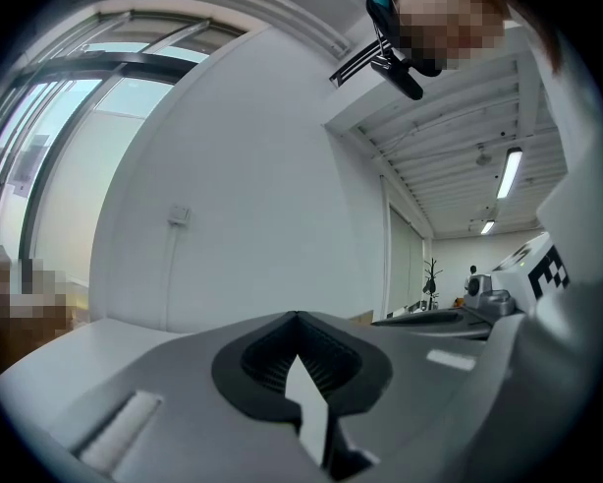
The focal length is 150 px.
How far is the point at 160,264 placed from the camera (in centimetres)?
47.3

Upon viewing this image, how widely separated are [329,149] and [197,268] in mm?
1333

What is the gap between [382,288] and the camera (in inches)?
60.71

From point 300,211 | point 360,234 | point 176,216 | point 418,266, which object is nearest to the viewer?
point 176,216

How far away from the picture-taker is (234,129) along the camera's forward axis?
0.693 meters

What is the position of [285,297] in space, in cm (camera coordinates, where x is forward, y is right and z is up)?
(80.5, -9.1, -31.8)

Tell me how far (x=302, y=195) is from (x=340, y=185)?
452 millimetres

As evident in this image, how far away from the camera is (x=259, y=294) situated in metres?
0.720

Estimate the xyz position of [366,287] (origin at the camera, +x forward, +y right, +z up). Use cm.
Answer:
(132.2, 62.5, -44.2)

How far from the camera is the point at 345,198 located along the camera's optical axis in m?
1.231

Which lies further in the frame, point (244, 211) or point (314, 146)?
point (314, 146)

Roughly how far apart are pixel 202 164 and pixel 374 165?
1937 mm

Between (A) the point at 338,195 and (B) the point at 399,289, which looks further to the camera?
(B) the point at 399,289

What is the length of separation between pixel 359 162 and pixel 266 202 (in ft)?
4.287

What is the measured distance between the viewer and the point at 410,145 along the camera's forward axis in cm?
145.4

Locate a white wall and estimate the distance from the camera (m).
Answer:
(242, 188), 0.714 m

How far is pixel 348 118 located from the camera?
1107mm

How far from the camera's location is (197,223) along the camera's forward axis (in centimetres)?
58.1
